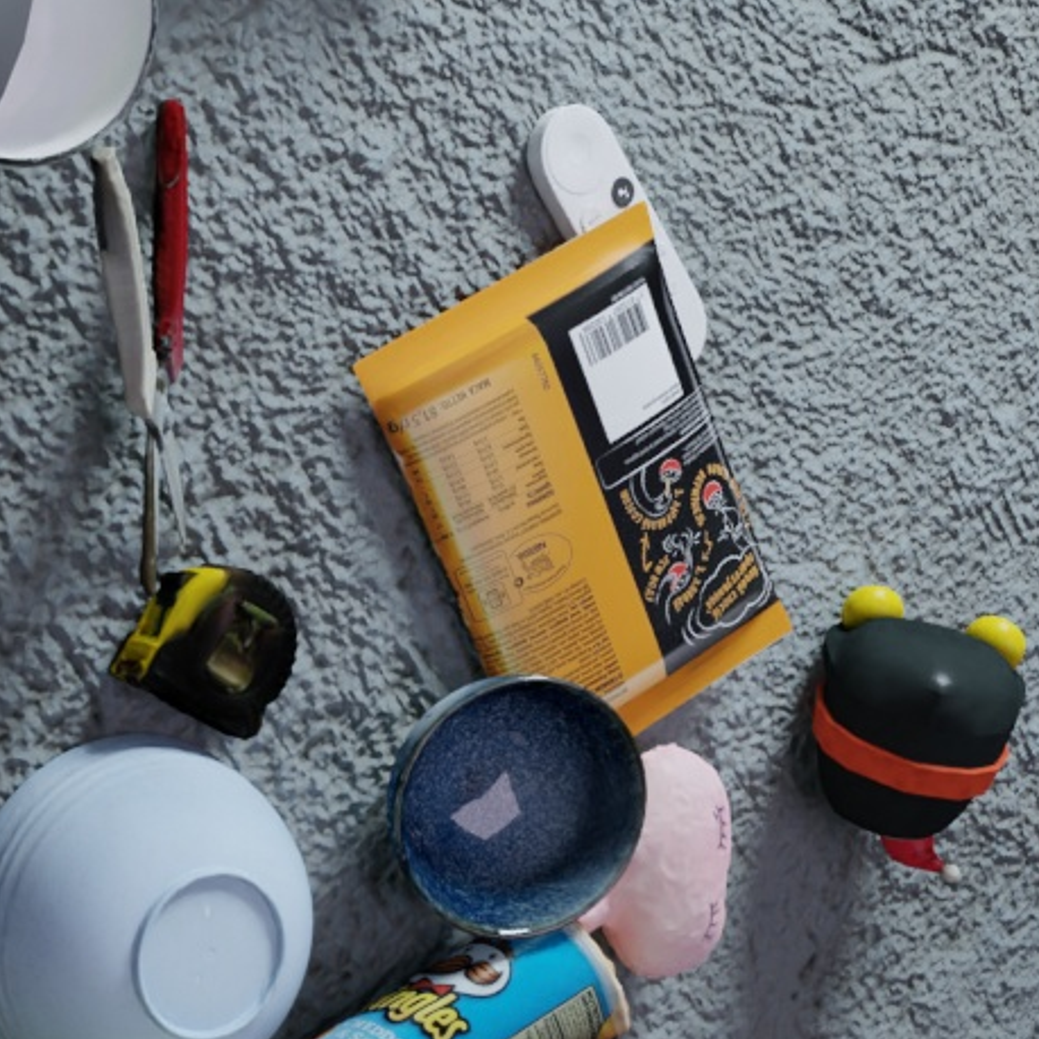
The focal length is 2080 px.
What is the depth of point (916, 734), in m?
0.964
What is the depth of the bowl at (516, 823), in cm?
89.7
